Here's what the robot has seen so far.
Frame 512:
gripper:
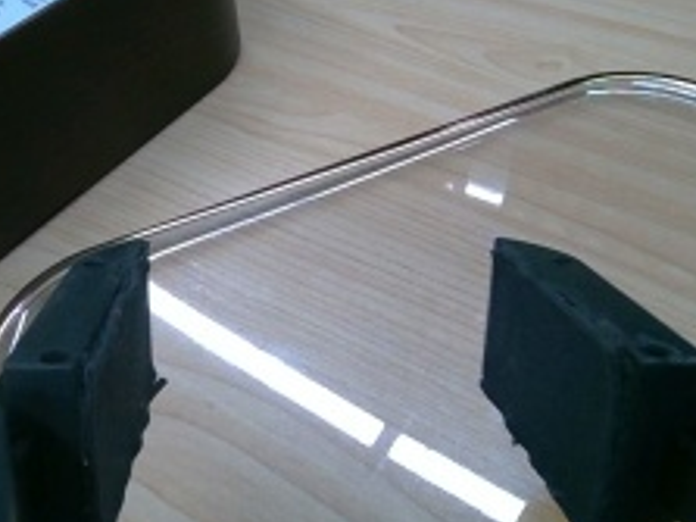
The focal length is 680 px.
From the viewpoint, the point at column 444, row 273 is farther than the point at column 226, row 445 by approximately 34 millimeters.
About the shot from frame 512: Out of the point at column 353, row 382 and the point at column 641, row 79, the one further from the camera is the point at column 641, row 79.
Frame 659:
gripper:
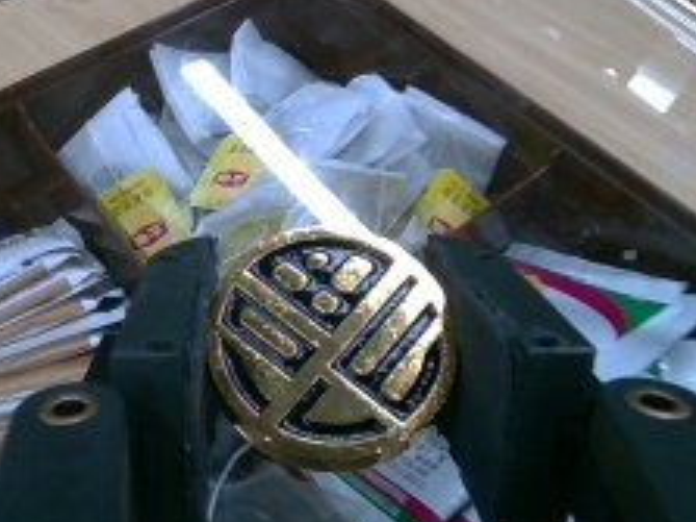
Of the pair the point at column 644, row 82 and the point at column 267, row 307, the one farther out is the point at column 644, row 82.
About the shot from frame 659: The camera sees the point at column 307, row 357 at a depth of 87 millimeters.
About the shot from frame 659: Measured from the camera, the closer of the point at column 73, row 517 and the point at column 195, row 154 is the point at column 73, row 517.
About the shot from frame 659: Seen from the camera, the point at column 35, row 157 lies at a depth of 222 millimeters.
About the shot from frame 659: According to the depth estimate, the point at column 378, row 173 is 213 millimeters from the camera.
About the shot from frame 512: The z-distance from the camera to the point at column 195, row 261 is 202 millimeters.
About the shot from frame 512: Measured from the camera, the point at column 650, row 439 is 76 millimeters away.
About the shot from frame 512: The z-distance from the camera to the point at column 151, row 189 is 222 millimeters.
